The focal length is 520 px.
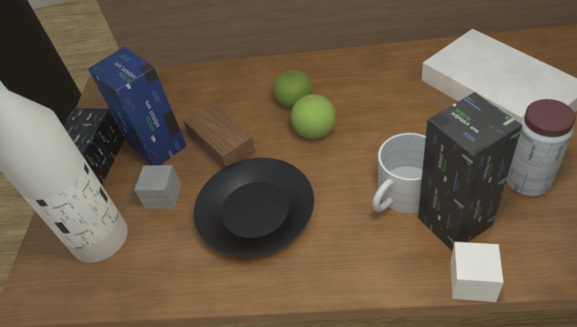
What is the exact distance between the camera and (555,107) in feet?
2.152

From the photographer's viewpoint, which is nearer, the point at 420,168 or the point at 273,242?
the point at 273,242

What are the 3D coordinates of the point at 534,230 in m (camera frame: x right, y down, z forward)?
(0.333, 0.091, 0.699)

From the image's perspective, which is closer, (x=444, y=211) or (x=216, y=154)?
(x=444, y=211)

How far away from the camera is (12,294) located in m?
0.743

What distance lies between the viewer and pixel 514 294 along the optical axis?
25.38 inches

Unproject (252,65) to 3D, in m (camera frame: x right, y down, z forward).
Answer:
(-0.072, -0.194, 1.017)

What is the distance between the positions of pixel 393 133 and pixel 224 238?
32.5 cm

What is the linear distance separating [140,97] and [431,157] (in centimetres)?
43.1

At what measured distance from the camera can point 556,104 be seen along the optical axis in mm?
659

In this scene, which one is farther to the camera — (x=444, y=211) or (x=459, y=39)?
(x=459, y=39)

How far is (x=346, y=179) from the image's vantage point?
31.45 inches

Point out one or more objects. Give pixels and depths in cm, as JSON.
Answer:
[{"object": "cube", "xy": [476, 272], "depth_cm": 61.5}, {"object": "block", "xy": [158, 187], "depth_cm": 77.5}, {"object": "plate", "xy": [254, 207], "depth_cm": 78.2}]

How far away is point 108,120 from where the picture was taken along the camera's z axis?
0.870 m

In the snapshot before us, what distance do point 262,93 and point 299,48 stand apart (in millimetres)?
333

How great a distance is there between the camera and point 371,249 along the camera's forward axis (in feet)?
2.339

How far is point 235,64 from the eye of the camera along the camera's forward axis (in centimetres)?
102.5

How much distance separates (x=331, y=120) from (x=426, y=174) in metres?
0.222
